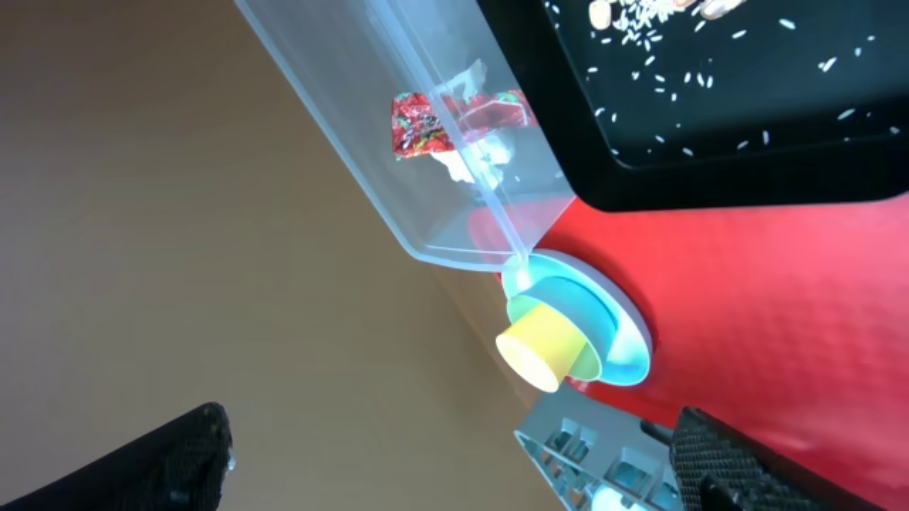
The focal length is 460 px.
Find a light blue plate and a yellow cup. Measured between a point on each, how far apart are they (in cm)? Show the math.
Light blue plate: pixel (627, 366), depth ≈ 46.9 cm
Yellow cup: pixel (541, 345), depth ≈ 43.1 cm
Gap across the image ≈ 10.0 cm
Depth gap = 46.9 − 43.1 = 3.8 cm
Total distance = √(gap across the image² + depth gap²) = √(10.0² + 3.8²) = 10.7 cm
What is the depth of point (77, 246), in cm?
51.4
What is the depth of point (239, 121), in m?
0.59
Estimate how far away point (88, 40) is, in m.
0.51
